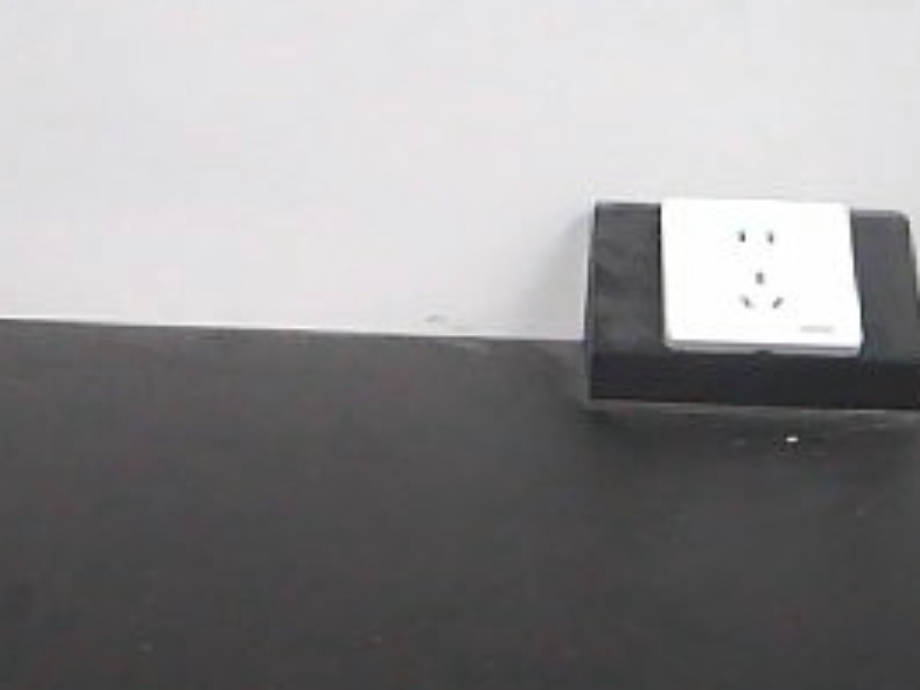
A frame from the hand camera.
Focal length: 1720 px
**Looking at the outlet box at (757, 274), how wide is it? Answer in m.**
about 0.084 m

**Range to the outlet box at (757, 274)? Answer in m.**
about 0.765 m

